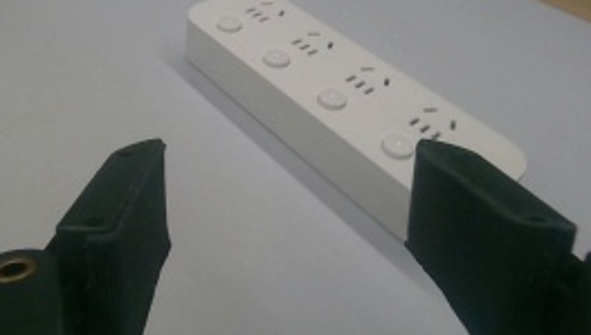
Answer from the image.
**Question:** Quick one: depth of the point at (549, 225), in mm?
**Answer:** Approx. 74 millimeters

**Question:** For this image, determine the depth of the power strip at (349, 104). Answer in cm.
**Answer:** Approx. 25 centimeters

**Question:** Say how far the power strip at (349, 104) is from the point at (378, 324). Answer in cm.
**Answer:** Approx. 10 centimeters

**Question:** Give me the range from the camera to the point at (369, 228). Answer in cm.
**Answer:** Approx. 24 centimeters

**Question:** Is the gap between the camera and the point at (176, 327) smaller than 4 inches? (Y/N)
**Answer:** N

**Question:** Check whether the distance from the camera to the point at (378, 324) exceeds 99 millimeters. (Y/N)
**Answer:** Y

